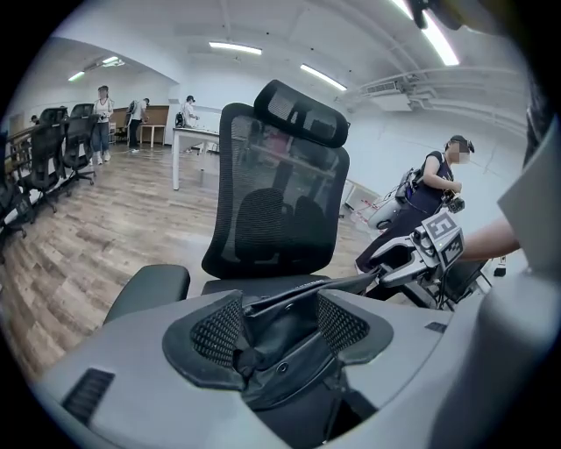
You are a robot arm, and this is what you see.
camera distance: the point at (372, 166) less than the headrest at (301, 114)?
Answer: No
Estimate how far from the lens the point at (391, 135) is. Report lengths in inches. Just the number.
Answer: 89.1
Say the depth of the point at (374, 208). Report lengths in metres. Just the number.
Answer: 2.386
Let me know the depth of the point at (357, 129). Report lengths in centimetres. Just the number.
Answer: 331.1
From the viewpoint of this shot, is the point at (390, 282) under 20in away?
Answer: Yes
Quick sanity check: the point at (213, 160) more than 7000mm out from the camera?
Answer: No
